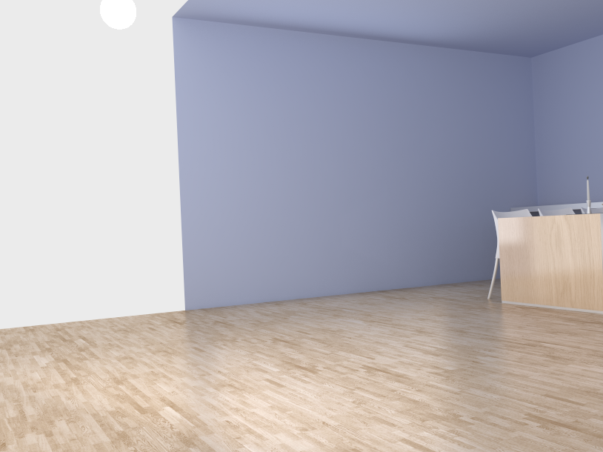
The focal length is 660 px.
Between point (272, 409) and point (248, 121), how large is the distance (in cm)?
418

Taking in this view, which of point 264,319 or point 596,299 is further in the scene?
point 264,319

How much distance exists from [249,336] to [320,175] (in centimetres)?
272

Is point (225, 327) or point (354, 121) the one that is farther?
point (354, 121)

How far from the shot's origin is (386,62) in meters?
7.14

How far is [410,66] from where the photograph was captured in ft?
23.9

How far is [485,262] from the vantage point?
25.4 feet

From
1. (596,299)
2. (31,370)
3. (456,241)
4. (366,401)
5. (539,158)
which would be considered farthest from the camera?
(539,158)

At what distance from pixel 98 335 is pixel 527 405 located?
3.24 m

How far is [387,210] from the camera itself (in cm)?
710

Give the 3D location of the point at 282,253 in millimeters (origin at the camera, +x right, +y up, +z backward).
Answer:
(-187, -268, -6508)

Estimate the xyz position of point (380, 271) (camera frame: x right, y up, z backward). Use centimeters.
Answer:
(85, -49, -704)

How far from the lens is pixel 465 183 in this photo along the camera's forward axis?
7.62 meters

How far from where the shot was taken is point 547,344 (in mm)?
3638

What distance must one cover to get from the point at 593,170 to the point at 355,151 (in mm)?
2780

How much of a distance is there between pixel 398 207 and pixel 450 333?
313cm

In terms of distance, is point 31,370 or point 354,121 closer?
point 31,370

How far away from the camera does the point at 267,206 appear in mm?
6441

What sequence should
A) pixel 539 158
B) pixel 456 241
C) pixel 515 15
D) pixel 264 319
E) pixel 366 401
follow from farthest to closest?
pixel 539 158 → pixel 456 241 → pixel 515 15 → pixel 264 319 → pixel 366 401

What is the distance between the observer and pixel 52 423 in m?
2.53

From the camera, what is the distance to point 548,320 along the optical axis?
14.8 ft

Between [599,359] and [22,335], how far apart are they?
12.9ft

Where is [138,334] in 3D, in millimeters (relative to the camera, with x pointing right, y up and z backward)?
(-1167, -775, -4697)
